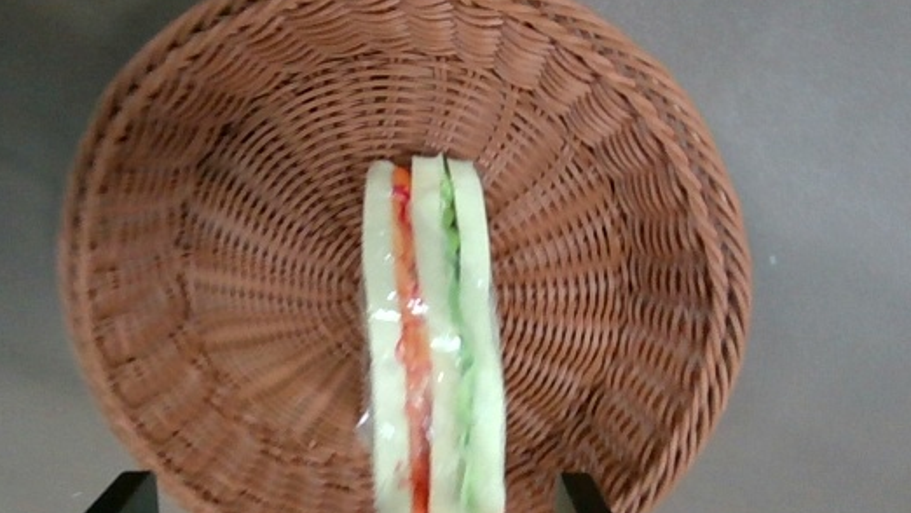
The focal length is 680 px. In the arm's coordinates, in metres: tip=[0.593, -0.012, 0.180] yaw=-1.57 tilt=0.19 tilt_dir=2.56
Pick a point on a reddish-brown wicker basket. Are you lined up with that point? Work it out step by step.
Reddish-brown wicker basket: pixel (201, 259)
Going straight down, the gripper lands at: (406, 321)
Offset right in the picture ~ -0.109 m
Offset up in the picture ~ 0.000 m
Picture right, in the arm's axes = (cos(yaw), sin(yaw)) = (cos(-1.57), sin(-1.57)) = (0.001, -1.000)
Picture up, in the arm's axes = (-sin(yaw), cos(yaw)) = (1.000, 0.001)
Move = offset right * picture right + offset up * picture up = -0.109 * (0.001, -1.000) + 0.000 * (1.000, 0.001) = (0.000, 0.109) m
New position = tip + move = (0.593, -0.012) + (0.000, 0.109) = (0.593, 0.097) m
Length of the move = sqrt(0.000**2 + 0.109**2) = 0.109 m
Lined up (within 0.02 m)? 0.109 >= 0.02, so no
